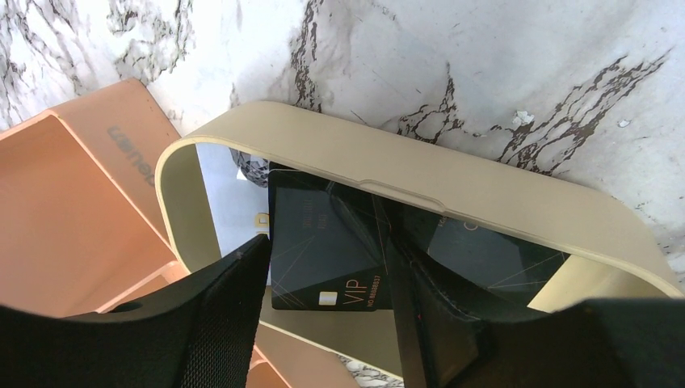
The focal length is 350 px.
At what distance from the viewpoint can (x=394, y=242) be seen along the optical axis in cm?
13.5

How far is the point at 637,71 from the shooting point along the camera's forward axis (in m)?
0.101

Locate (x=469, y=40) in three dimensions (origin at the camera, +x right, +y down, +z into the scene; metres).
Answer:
(0.040, -0.050, 0.111)

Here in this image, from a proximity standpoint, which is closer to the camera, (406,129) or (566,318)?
(566,318)

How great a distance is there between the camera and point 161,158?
0.417 ft

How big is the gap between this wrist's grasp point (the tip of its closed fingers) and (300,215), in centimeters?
2.0

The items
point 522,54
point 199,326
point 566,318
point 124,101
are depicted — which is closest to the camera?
point 566,318

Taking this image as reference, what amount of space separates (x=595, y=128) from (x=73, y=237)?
241 mm

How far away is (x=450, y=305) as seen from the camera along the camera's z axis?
7.4 cm

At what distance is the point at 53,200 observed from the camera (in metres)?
0.180

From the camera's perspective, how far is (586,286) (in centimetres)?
14.5

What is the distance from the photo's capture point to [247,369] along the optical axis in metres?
0.113

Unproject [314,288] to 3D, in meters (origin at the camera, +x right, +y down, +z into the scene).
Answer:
(-0.015, 0.042, 0.162)

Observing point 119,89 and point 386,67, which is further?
point 119,89

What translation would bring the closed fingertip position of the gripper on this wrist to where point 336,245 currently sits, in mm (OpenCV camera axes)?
(3, 1, -3)

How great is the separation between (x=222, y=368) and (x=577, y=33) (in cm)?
13.6

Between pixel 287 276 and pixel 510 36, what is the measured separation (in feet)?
0.413

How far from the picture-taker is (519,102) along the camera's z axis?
11.6cm

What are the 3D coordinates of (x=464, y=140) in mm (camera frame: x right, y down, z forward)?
(44, -22, 130)

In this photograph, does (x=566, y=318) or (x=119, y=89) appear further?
(x=119, y=89)

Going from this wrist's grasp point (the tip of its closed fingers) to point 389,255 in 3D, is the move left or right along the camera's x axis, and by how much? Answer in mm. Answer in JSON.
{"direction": "right", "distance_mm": 25}

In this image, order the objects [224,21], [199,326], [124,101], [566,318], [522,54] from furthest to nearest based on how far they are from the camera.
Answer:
[124,101], [224,21], [522,54], [199,326], [566,318]

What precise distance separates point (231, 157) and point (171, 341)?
0.259 ft

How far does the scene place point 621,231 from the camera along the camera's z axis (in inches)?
3.93

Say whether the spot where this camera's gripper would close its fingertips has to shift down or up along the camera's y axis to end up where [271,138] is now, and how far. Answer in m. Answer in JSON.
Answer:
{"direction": "up", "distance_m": 0.038}

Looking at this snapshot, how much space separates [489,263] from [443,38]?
0.084 m

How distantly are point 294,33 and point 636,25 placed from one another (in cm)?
10.5
